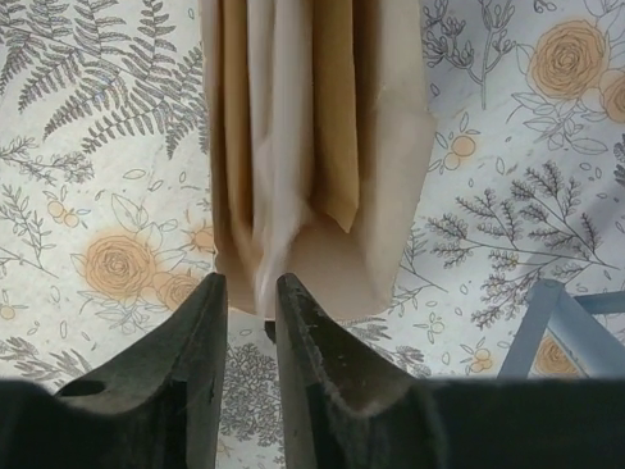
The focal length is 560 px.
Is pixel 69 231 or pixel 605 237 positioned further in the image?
pixel 605 237

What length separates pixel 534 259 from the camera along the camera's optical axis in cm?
33.9

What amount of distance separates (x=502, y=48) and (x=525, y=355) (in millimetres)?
151

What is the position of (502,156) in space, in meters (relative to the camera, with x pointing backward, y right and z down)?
(-0.311, 0.102, -0.042)

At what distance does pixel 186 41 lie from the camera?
26.8 centimetres

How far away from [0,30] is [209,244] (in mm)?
154

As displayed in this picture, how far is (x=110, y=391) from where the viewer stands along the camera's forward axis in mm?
70

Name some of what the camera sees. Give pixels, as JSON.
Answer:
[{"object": "brown coffee filters", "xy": [308, 94]}]

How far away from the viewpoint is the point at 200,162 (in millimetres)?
293

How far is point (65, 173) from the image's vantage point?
28.7 cm

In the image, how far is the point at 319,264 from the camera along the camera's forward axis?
0.181m

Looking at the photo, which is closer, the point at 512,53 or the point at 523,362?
the point at 523,362

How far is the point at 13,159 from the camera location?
28.1cm

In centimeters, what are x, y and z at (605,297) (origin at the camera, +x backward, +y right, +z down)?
(-29.4, 14.5, 3.1)

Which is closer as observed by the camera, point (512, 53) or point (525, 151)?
point (512, 53)

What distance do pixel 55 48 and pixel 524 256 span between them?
0.283m

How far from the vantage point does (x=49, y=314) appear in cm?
32.1

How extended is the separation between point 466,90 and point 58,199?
0.227 m
